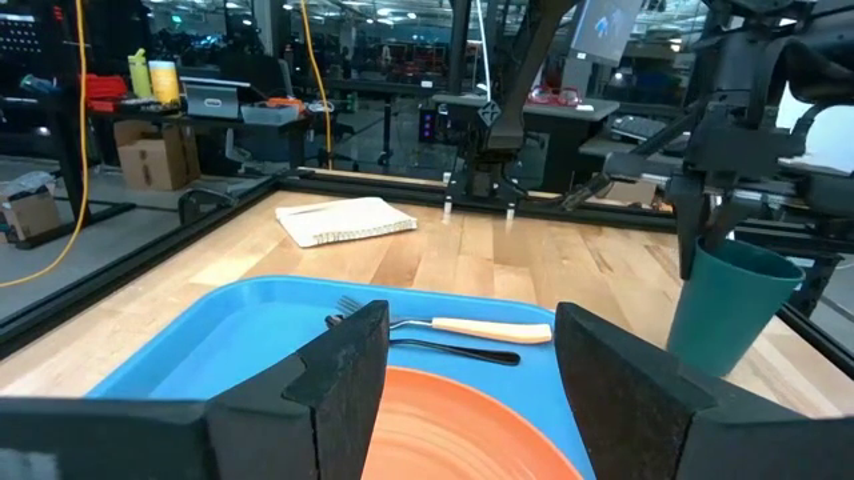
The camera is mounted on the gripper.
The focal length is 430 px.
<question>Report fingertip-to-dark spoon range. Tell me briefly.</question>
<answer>29 cm, roughly.</answer>
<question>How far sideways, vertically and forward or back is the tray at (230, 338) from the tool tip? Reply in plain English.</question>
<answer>19 cm left, 15 cm down and 23 cm forward from the fingertips.</answer>
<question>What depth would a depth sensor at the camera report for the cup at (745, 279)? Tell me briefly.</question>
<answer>I'd estimate 34 cm.</answer>
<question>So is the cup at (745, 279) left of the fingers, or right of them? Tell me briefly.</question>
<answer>Right, as far as I can tell.</answer>
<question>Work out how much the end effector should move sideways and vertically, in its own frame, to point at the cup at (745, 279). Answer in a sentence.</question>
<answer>It's 24 cm right and 9 cm down in the gripper's frame.</answer>
